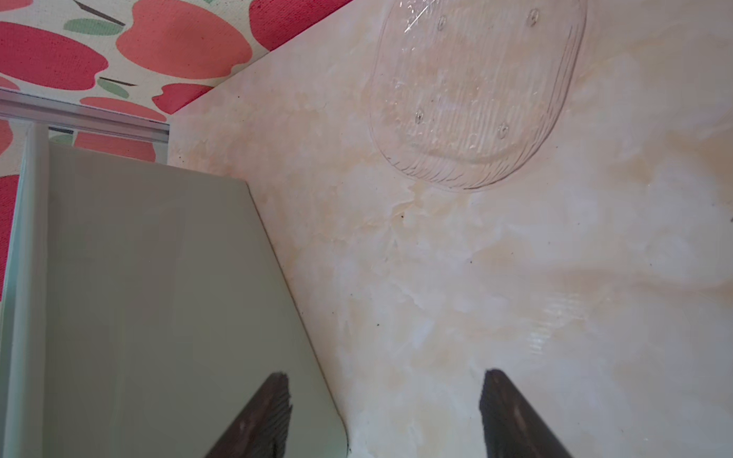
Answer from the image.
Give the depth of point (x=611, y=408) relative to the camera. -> The depth is 0.172 m.
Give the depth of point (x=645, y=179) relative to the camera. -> The depth is 0.159 m.
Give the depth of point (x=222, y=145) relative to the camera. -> The depth is 0.497 m.
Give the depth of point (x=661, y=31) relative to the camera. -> The depth is 0.152 m.
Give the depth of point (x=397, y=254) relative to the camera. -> The depth is 0.268 m.
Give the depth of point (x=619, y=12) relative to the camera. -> The depth is 0.163 m.
